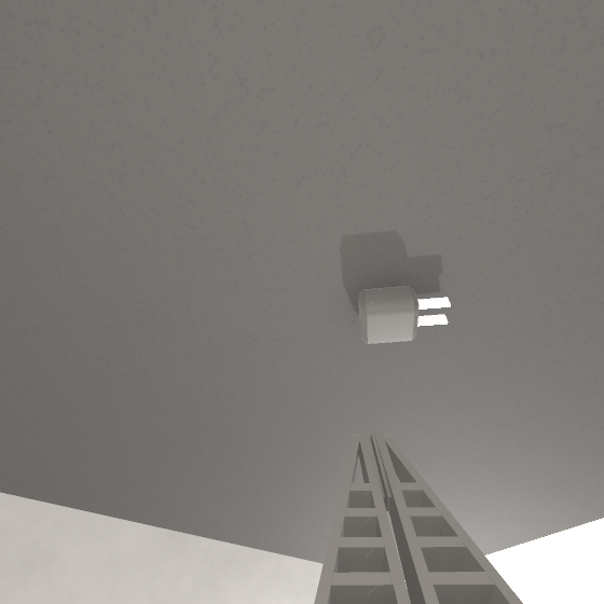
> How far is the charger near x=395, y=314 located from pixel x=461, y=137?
around 0.087 m
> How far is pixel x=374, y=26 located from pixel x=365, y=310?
around 0.121 m
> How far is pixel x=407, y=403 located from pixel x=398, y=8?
around 0.239 m
